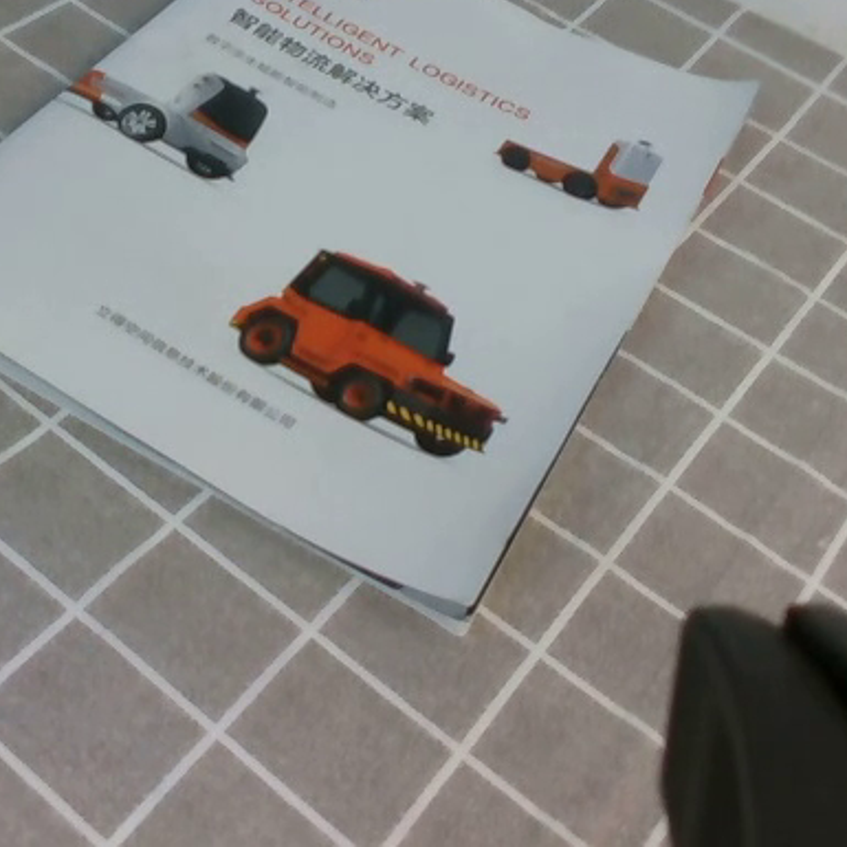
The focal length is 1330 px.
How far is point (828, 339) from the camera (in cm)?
46.6
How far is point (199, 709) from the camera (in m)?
0.339
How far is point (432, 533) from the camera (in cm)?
38.1
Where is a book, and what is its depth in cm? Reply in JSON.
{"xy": [313, 212], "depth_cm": 46.4}
